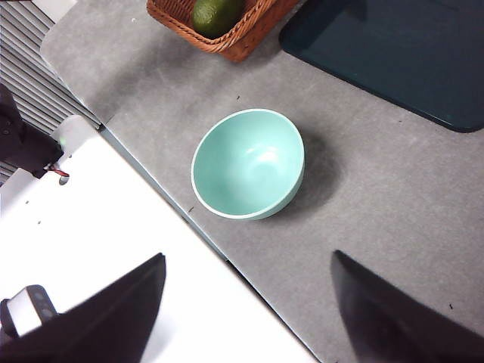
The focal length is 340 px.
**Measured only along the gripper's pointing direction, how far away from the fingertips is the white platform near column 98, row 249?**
27 centimeters.

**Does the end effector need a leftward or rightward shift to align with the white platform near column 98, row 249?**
Left.

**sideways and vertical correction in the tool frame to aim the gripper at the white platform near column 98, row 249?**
Left by 19 centimeters; down by 16 centimeters.

